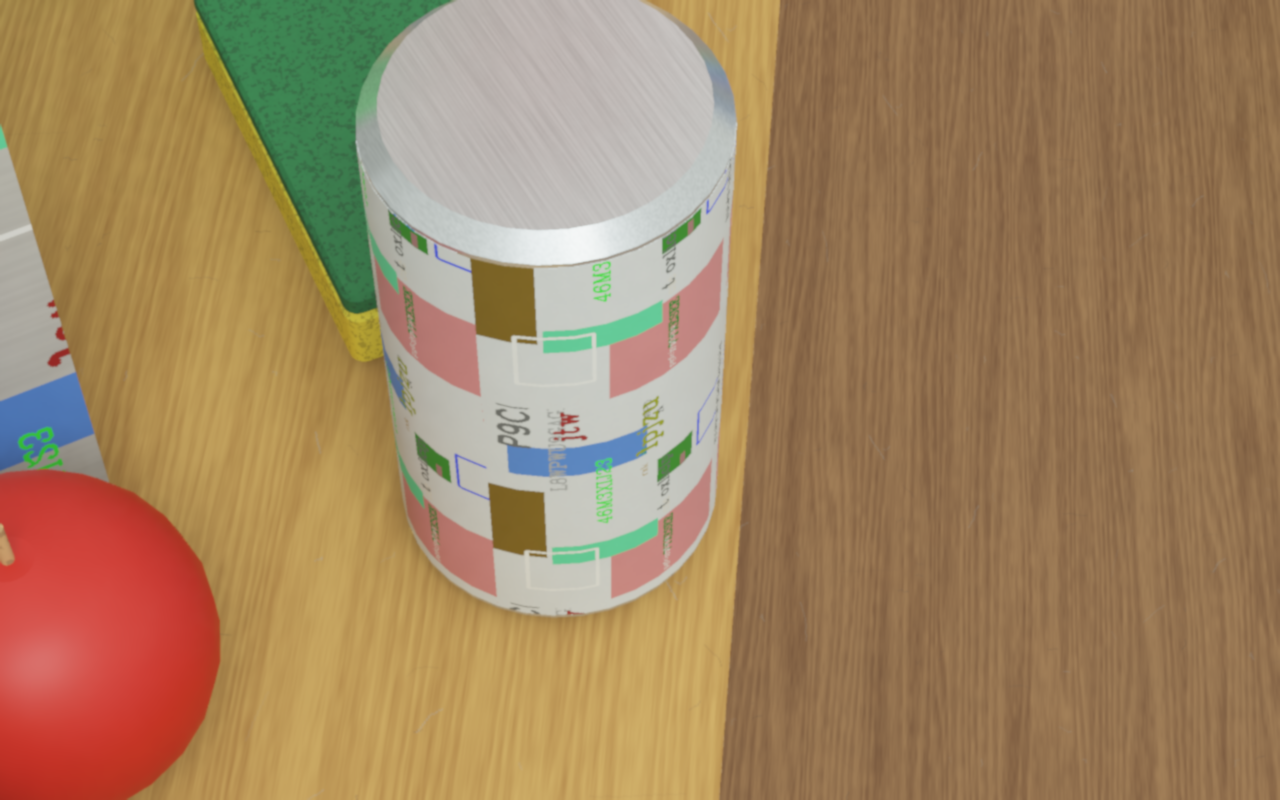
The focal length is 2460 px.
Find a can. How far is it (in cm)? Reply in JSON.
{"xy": [551, 291], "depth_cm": 41.3}
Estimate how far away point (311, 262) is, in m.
0.55
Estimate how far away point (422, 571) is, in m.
0.51
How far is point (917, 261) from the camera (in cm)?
166.3
